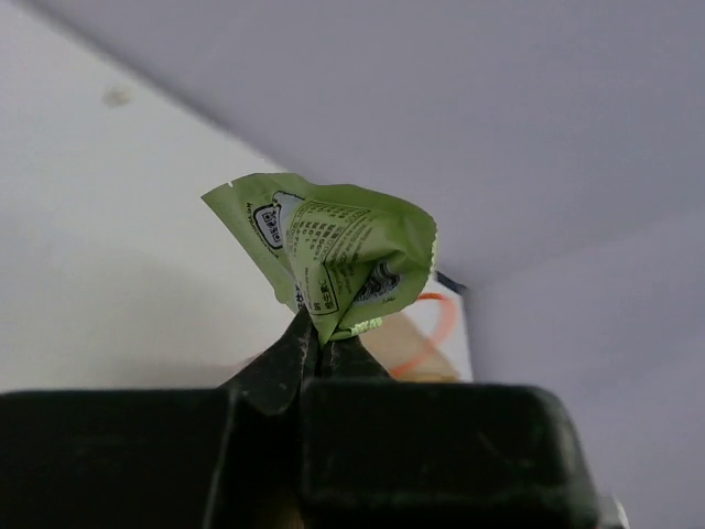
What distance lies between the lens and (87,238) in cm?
46.4

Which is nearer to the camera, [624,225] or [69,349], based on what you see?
[69,349]

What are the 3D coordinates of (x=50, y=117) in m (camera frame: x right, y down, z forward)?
(-0.330, -0.170, 0.480)

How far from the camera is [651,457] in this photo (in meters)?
0.738

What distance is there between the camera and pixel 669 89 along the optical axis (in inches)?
23.54

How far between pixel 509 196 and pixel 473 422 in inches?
33.13

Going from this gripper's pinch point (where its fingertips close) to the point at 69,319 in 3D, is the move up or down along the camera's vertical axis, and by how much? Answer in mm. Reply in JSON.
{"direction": "down", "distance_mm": 33}

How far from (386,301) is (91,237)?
0.459m

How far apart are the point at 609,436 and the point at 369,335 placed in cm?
66.5

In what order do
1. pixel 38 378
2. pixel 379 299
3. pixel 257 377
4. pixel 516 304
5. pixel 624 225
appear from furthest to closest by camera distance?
1. pixel 516 304
2. pixel 624 225
3. pixel 38 378
4. pixel 379 299
5. pixel 257 377

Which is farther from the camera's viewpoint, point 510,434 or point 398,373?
point 398,373

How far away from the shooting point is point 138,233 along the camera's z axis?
509 millimetres

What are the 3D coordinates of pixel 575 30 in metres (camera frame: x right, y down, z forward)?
(0.285, -0.294, 0.527)

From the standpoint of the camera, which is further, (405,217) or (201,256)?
(201,256)

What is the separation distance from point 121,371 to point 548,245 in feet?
2.802

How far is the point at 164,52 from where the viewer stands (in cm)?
56.3

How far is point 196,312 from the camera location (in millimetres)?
529

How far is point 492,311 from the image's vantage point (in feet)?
3.417

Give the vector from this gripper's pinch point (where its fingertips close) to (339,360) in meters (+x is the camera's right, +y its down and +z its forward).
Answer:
(0.004, 0.003, -0.055)

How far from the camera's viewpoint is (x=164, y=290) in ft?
1.668

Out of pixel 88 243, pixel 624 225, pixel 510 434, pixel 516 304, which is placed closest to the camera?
pixel 510 434

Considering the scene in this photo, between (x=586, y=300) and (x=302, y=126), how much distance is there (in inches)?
26.81

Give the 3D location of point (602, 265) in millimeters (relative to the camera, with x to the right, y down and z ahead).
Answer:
(543, -8, 903)

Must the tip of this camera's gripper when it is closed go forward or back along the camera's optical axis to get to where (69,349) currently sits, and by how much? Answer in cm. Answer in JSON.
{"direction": "forward", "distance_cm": 26.6}

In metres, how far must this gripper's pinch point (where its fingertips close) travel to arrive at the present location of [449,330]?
0.860

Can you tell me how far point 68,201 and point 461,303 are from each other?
0.842 meters

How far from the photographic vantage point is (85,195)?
1.570 ft
